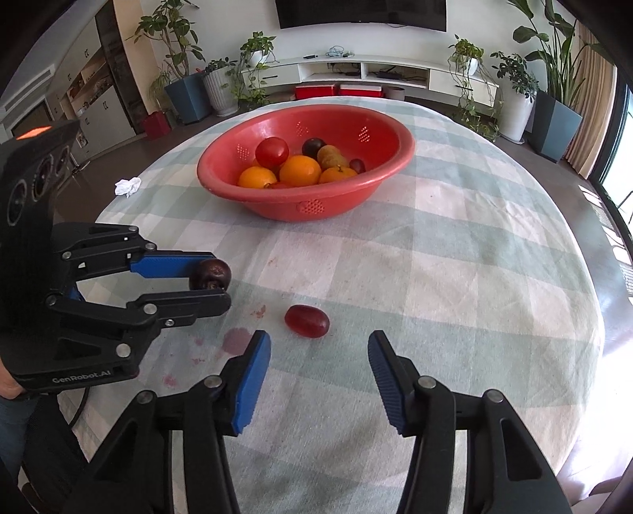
> Is a gripper opening of 0.3 inches wide enough to fit around the small reddish oval fruit @ (306, 320)?
Nope.
> Which way, left or right, should the small reddish oval fruit @ (306, 320) be dragged across the image to reach the cloth @ (460, 259)?
Right.
> In terms of the image's left and right, which way does the tomato @ (271, 152) go to reach the cloth @ (460, 259)?
Right.
> On the screen, which way vertically is the tomato @ (271, 152) from the small reddish oval fruit @ (306, 320)? Up or down?
Up.
> in the photo, does the cloth @ (460, 259) have to go down or up to get to the tomato @ (271, 152)?
Up.
